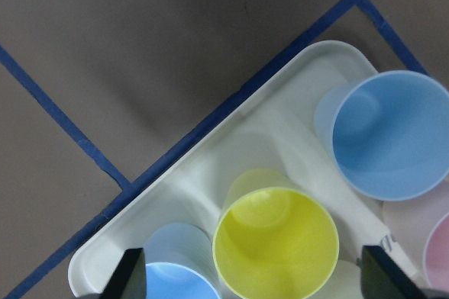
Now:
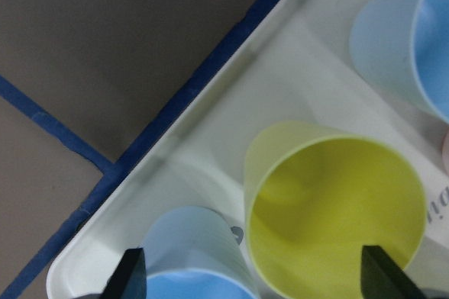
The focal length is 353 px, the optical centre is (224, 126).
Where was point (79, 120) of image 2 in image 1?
[110, 149]
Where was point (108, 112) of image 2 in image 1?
[132, 145]
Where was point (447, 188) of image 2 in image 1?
[386, 236]
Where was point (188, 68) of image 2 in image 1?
[195, 121]
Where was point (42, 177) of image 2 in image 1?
[78, 187]
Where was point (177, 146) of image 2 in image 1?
[179, 176]
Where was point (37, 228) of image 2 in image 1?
[67, 224]
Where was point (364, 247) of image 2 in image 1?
on the gripper
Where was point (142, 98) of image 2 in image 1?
[158, 138]
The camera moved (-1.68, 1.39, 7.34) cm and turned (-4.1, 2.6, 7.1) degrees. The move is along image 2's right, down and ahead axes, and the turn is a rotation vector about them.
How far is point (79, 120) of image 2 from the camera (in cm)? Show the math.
Match in image 1: (110, 149)
Lens distortion: small
With the camera's turn undone = (110, 149) rotated by (4.1, -2.6, -7.1) degrees = (95, 139)
Shift in y = 139 - 120 = 19 px
Pixels from centre = 139 - 126 = 13 px
Depth = (focal length × move down - pixels from centre × move ahead) / shift = (353 × 1.39 - 13 × 7.34) / 19 = (490.67 - 95.42) / 19 = 395.25 / 19 = 20.8 cm
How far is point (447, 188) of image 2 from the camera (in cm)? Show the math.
Match in image 1: (386, 236)
Lens distortion: small
With the camera's turn undone = (386, 236) rotated by (4.1, -2.6, -7.1) degrees = (375, 188)
Shift in x = 375 - 447 = -72 px
Pixels from centre = 375 - 224 = 151 px
Depth = (focal length × move right - pixels from centre × move ahead) / shift = (353 × (-1.68) - 151 × 7.34) / (-72) = (-593.04 - 1108.34) / (-72) = -1701.38 / (-72) = 23.6 cm
